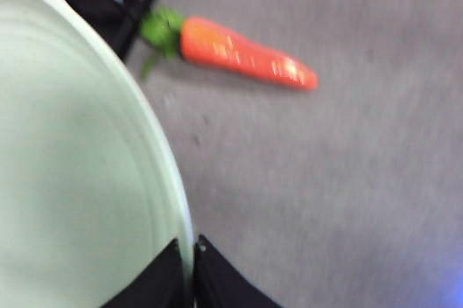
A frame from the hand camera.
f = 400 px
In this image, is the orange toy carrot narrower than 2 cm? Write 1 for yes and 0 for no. 0
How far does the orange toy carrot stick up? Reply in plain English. As it sits, the orange toy carrot is 3.7 cm tall.
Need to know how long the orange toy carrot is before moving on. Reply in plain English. Physically, the orange toy carrot is about 18.6 cm in length.
